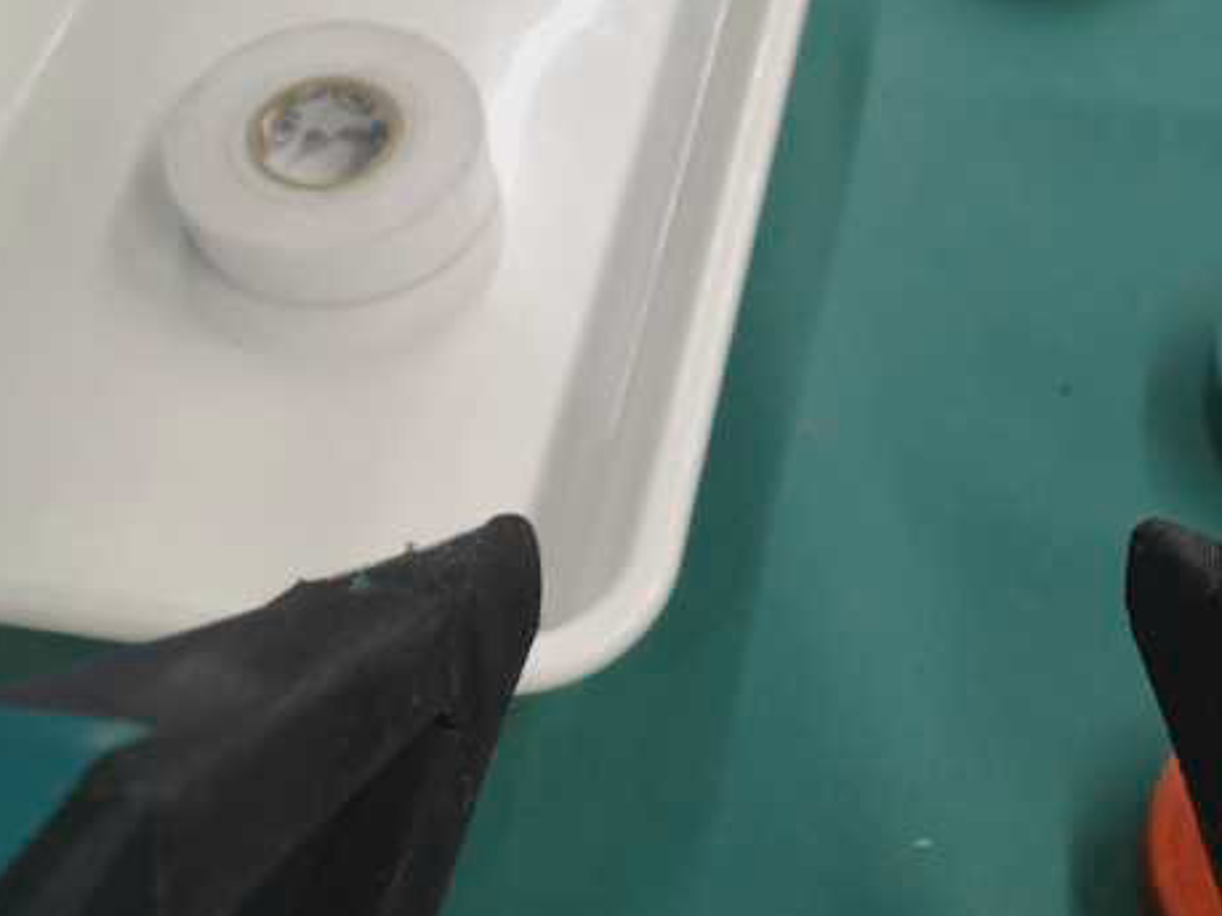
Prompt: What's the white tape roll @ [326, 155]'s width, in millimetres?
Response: 74 mm

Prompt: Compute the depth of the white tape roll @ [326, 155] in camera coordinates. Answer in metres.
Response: 0.411 m

